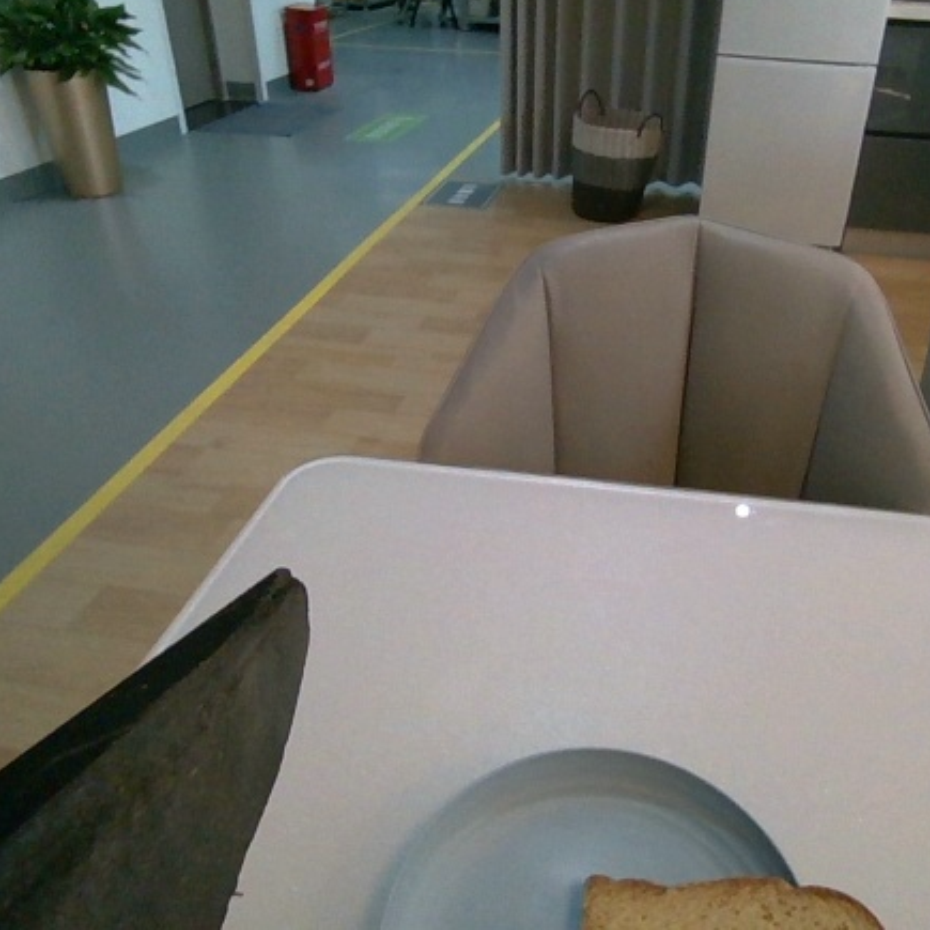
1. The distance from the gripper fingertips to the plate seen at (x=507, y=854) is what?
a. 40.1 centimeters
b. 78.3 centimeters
a
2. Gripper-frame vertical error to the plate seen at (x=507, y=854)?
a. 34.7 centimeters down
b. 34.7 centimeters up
a
